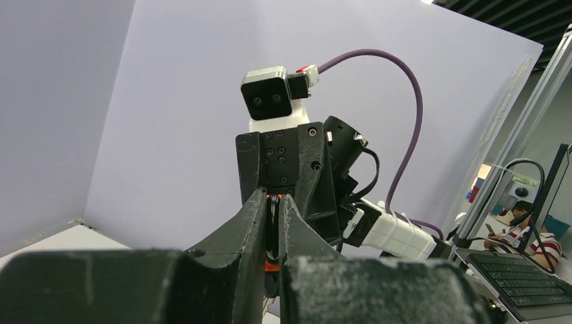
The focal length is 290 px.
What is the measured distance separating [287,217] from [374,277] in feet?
0.25

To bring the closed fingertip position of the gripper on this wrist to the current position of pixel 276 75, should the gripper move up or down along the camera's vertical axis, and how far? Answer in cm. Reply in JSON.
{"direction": "up", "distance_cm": 9.4}

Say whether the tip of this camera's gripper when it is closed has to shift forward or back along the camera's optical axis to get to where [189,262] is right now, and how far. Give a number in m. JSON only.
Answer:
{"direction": "back", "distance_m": 0.109}

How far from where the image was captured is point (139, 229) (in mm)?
910

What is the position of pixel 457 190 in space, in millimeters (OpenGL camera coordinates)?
(466, -65, -780)

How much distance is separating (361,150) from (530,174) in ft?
1.77

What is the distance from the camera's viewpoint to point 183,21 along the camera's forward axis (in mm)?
785

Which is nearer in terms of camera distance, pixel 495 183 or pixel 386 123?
pixel 495 183

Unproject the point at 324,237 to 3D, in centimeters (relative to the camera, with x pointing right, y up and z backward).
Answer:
(3.1, -5.4, -22.2)

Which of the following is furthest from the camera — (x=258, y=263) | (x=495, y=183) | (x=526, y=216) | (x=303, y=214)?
(x=495, y=183)

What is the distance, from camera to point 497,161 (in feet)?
2.17

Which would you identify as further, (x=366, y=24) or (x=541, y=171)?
(x=366, y=24)

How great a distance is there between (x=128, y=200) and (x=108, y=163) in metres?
0.13

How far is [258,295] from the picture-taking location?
9.6 cm

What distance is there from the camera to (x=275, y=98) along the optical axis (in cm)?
26.1

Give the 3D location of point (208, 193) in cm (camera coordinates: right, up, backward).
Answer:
(-22.4, -8.1, -85.7)

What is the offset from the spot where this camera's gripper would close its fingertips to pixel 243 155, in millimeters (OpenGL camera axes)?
(-29, 25, -90)

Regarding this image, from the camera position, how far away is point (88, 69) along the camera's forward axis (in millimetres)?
741

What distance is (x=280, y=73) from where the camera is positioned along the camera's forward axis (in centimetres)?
25.2

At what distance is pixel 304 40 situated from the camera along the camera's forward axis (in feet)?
2.48

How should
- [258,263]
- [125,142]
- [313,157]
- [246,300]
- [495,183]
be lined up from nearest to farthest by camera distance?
1. [246,300]
2. [258,263]
3. [313,157]
4. [495,183]
5. [125,142]

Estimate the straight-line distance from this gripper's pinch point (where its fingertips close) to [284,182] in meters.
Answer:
0.09

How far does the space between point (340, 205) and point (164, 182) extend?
2.236 ft

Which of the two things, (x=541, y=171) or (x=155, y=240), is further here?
(x=155, y=240)

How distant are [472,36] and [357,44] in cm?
27.9

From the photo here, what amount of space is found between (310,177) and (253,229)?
12.0 centimetres

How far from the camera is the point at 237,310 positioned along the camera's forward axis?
2.39 inches
